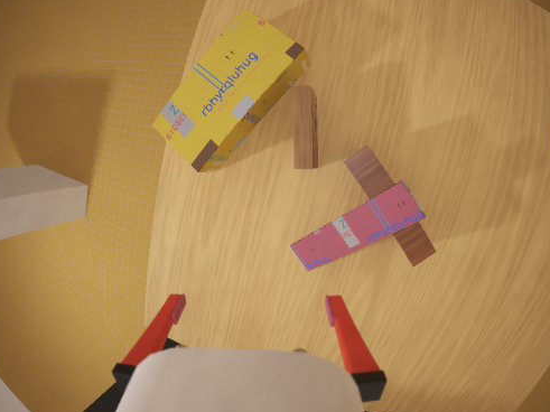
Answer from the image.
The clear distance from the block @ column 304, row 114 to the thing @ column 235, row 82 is 1.9 cm.
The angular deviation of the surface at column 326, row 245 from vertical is 61°.
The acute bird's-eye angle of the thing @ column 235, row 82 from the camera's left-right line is 47°.
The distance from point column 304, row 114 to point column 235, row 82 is 8.9 cm.
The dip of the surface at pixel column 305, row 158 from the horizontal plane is 0°.
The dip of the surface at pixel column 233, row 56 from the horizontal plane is 0°.
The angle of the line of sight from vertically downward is 16°.
